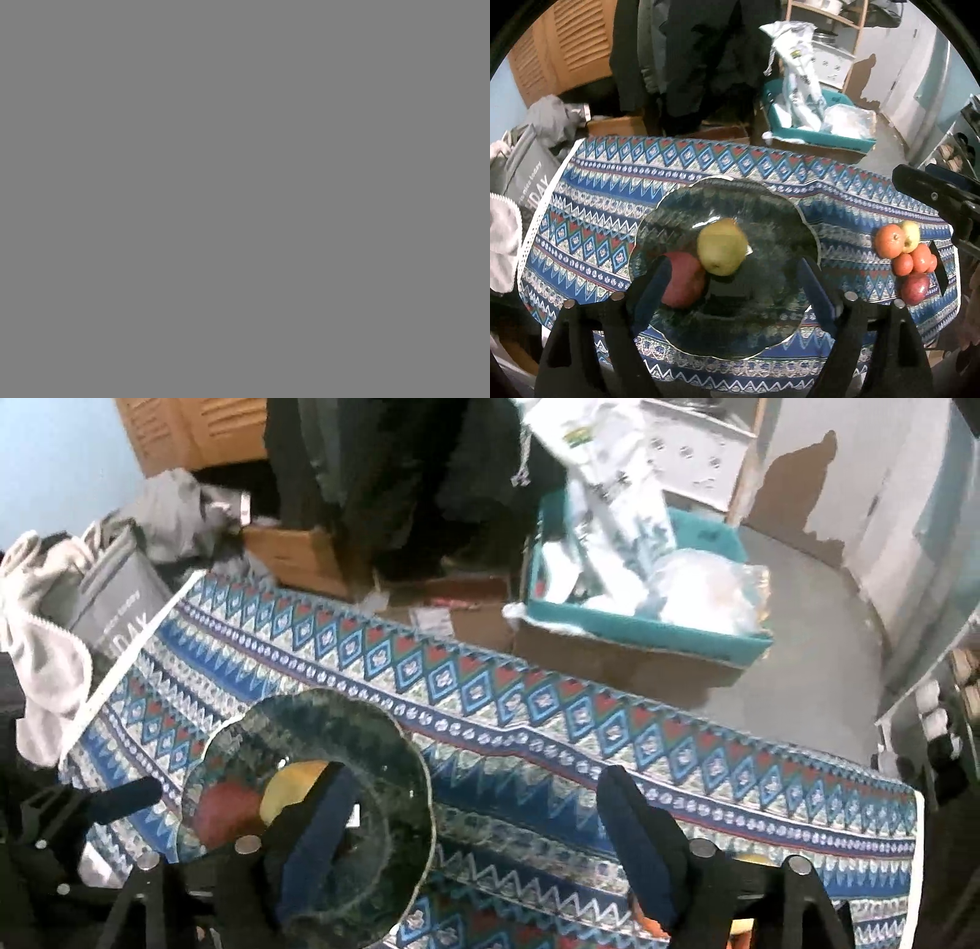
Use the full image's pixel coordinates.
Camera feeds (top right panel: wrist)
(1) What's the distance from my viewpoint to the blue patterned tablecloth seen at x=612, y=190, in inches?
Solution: 11.9 inches.
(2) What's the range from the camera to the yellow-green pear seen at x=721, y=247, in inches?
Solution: 8.4 inches.
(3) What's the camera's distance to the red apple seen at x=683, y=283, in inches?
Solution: 7.6 inches.
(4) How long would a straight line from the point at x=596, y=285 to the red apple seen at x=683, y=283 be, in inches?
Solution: 6.6 inches.
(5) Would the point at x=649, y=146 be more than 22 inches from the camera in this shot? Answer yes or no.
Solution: No.
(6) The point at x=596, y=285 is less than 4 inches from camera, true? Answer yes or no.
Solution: No.
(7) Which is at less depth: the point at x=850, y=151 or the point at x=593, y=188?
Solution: The point at x=593, y=188.
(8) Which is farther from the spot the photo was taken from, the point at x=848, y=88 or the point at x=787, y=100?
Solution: The point at x=848, y=88.
